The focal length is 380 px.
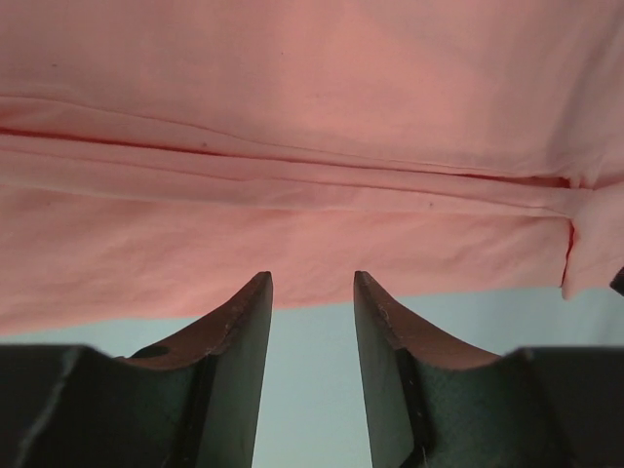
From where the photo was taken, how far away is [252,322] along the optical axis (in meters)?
0.100

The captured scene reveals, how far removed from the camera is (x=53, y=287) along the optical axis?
0.170 meters

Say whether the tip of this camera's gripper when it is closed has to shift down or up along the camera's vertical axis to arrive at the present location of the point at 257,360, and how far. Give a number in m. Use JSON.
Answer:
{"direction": "down", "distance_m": 0.020}

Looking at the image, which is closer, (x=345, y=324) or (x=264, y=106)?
(x=264, y=106)

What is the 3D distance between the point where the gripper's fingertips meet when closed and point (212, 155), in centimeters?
7.2

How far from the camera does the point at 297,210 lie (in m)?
0.204

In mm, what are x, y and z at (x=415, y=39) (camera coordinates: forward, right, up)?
(190, 52, 97)

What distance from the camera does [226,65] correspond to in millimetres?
160

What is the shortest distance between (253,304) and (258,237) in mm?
98

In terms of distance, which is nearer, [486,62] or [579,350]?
[579,350]

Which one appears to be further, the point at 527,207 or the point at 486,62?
the point at 527,207

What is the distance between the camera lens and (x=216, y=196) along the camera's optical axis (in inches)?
7.14

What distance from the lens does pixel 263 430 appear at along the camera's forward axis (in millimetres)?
267

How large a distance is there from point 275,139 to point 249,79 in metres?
0.029

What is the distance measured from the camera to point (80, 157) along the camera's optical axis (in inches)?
5.98

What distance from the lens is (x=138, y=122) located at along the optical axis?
0.155 m

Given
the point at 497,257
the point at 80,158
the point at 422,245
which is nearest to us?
the point at 80,158

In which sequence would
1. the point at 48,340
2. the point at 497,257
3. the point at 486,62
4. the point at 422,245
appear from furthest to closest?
the point at 497,257
the point at 422,245
the point at 486,62
the point at 48,340

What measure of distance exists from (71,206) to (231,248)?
0.073m

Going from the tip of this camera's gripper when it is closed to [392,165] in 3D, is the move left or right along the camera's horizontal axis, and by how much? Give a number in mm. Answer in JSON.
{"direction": "right", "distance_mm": 47}

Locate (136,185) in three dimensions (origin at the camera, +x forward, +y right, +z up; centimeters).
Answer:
(16.6, -7.7, 2.1)

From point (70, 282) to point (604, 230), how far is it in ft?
1.332

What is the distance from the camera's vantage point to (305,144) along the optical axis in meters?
0.190

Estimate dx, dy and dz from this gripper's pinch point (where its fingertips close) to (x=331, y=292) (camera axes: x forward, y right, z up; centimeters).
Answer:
(9.0, 1.4, -1.9)

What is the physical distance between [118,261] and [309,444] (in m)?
0.212

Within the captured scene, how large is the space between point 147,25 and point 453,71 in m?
0.153

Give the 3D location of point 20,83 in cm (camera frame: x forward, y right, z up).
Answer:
(13.5, -10.4, 5.3)
